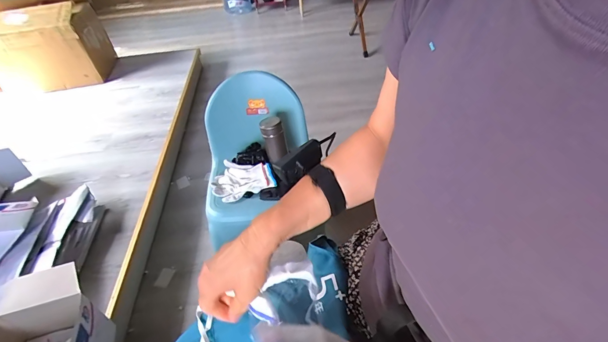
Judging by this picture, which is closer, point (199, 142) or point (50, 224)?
point (50, 224)

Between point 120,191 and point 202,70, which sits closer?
point 120,191

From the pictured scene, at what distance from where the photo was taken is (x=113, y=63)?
178.3 centimetres

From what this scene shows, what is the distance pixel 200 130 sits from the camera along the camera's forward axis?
1.562 meters

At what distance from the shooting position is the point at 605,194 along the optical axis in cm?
13.7

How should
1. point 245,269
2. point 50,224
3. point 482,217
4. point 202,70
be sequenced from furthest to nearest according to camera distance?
point 202,70 > point 50,224 > point 245,269 > point 482,217

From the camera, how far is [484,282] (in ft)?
0.631

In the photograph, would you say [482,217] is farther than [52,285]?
No

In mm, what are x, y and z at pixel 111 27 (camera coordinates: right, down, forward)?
(-1400, -1040, 2314)

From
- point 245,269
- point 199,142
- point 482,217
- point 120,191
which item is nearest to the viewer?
point 482,217

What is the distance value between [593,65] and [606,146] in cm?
3.4

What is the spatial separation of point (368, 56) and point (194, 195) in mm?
1456

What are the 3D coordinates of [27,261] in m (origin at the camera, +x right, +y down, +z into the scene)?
(-0.759, 0.248, 0.874)

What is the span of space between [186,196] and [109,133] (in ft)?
1.511

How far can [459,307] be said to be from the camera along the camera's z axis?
206 mm

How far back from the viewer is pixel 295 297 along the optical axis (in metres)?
0.458

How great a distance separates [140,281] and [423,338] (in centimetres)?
100.2

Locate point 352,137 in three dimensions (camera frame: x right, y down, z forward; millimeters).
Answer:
(64, -45, 421)

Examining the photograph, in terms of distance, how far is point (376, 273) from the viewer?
389mm

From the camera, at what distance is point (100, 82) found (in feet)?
5.394

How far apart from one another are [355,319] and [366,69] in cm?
189.4

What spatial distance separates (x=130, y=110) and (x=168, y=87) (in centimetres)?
25.8

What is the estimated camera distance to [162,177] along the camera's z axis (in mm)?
1297
